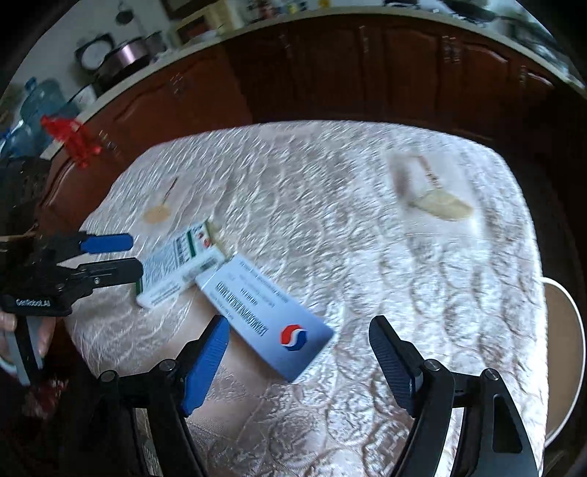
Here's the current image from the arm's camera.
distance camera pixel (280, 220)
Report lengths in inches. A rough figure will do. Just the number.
9
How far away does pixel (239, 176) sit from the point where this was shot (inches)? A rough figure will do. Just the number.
12
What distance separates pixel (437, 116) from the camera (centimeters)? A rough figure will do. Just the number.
86
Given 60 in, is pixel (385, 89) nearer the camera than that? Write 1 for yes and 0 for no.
1
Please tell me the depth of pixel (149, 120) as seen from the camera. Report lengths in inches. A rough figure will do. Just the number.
26
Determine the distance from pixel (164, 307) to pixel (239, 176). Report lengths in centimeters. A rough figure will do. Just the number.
20
